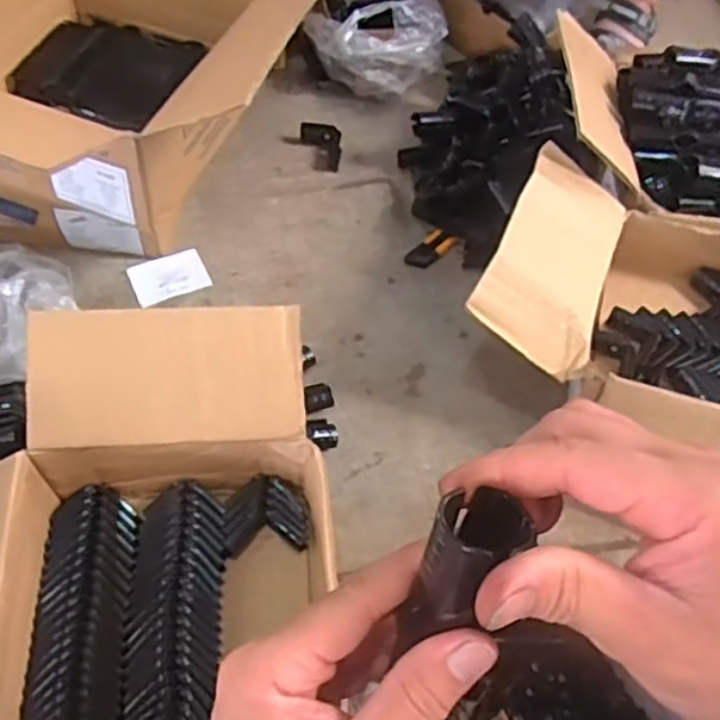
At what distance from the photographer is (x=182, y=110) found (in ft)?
2.480

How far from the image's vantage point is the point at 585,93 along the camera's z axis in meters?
0.936

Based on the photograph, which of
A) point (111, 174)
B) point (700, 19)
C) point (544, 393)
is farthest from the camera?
point (700, 19)

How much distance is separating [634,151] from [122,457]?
2.360 ft

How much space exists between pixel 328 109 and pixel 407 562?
1.064 metres

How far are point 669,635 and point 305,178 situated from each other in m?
0.970

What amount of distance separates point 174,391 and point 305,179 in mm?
496

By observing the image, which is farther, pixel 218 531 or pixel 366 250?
pixel 366 250

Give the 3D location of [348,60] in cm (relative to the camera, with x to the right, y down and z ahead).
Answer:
(-1.8, -47.3, 118.1)

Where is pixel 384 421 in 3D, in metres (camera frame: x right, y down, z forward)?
(0.029, 0.073, 0.888)

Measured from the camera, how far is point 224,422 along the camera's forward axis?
0.738m

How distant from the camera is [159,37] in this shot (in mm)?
1048

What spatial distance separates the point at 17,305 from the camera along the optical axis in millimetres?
783

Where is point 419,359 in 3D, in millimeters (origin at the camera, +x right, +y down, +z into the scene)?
(75, -1, 947)

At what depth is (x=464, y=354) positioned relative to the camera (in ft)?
3.061

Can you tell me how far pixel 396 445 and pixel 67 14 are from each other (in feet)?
2.441

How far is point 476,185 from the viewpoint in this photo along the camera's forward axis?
1022mm

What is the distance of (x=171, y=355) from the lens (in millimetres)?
735

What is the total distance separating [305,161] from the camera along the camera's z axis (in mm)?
1139

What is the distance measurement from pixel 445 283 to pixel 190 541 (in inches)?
19.10

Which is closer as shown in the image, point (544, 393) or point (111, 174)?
point (111, 174)

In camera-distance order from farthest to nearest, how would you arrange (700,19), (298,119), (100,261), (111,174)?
(700,19)
(298,119)
(100,261)
(111,174)

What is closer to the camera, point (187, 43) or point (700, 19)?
point (187, 43)
